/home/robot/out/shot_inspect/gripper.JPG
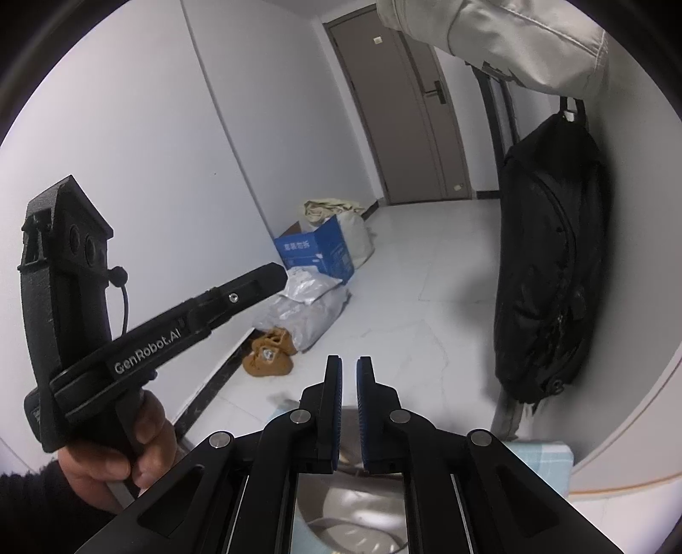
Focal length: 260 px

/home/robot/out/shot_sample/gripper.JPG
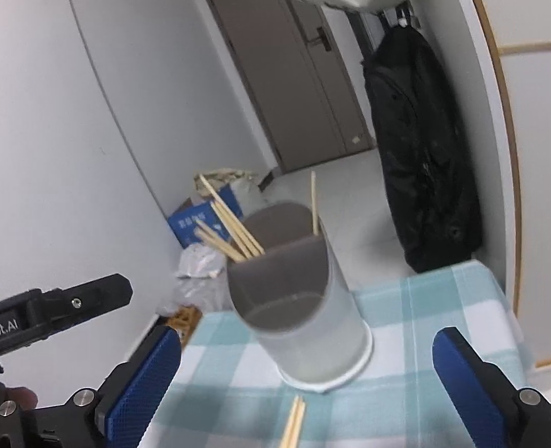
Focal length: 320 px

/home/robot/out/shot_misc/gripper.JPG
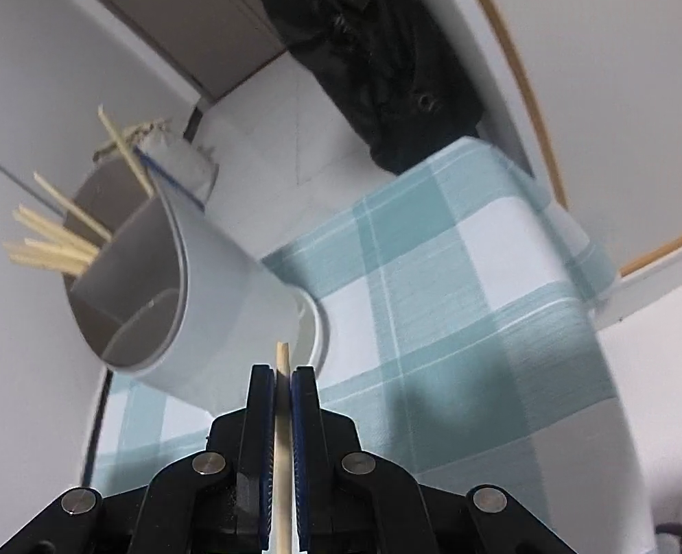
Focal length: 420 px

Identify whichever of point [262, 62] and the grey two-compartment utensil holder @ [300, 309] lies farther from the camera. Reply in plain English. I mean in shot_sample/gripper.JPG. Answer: Point [262, 62] is deeper.
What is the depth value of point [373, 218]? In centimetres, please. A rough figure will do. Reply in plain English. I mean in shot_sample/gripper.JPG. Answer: Estimated at 148 centimetres.
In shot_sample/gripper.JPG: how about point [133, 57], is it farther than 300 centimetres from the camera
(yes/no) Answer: no
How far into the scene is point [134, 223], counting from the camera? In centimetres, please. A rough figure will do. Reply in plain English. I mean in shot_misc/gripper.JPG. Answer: The camera is 23 centimetres from point [134, 223].
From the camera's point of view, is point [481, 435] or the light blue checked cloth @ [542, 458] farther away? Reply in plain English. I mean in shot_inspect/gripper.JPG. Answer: The light blue checked cloth @ [542, 458] is further.
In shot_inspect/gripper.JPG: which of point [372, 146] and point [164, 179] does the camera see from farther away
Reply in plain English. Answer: Point [372, 146], it's more distant.
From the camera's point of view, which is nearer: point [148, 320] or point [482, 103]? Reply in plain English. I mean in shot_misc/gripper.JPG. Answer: Pretty sure it's point [148, 320].
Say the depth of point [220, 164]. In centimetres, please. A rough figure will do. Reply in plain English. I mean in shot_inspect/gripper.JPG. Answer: The depth is 106 centimetres.
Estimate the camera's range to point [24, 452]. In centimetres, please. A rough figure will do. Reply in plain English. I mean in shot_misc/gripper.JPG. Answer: Roughly 86 centimetres.
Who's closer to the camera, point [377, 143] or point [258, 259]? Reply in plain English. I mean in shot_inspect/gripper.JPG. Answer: The nearer one is point [258, 259].
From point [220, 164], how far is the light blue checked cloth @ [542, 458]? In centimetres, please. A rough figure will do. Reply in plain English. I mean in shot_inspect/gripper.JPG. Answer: approx 147 centimetres
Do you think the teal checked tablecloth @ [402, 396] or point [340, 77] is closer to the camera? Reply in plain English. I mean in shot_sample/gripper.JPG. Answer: The teal checked tablecloth @ [402, 396], it seems.
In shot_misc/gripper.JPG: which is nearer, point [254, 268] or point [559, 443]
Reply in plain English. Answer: Point [559, 443], I think.
